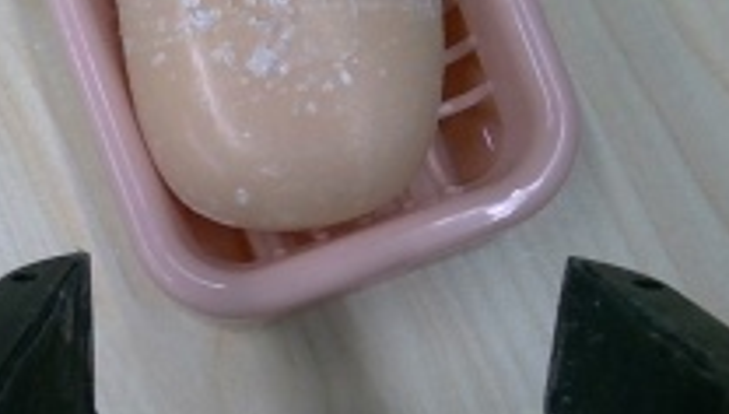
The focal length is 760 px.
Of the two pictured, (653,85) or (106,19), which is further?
(653,85)

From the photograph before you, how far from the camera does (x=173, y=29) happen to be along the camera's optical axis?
0.421 ft

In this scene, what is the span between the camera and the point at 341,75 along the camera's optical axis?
129mm

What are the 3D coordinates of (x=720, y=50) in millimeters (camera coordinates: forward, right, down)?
(188, 79, -35)

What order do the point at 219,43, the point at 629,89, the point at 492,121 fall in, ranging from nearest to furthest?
the point at 219,43
the point at 492,121
the point at 629,89

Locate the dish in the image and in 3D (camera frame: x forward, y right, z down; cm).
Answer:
(506, 187), at (14.2, 2.5, -0.3)

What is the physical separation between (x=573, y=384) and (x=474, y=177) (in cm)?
6.6

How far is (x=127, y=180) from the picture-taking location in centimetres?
13.3

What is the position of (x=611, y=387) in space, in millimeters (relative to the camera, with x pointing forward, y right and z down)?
(88, 27, 20)

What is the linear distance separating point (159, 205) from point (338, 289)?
1.39 inches

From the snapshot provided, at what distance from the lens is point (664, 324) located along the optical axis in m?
0.081

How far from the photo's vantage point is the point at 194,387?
0.160 m

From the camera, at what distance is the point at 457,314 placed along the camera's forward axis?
17.1cm

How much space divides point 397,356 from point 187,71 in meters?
0.077

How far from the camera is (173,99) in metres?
0.129

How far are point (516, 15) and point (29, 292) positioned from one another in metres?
0.104

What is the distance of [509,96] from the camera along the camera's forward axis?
0.498 feet

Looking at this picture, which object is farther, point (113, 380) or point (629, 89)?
point (629, 89)
